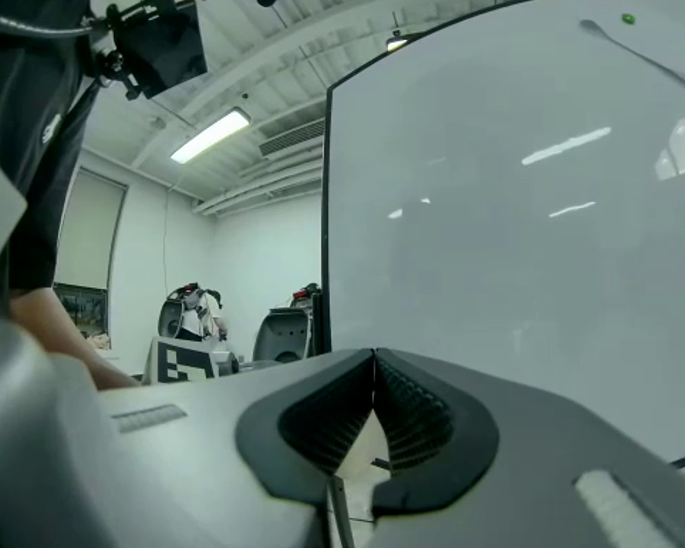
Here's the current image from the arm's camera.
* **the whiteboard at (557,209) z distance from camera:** 0.180 metres
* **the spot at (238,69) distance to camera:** 1.080 metres
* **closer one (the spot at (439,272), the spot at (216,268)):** the spot at (439,272)
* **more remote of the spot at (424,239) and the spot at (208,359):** the spot at (424,239)
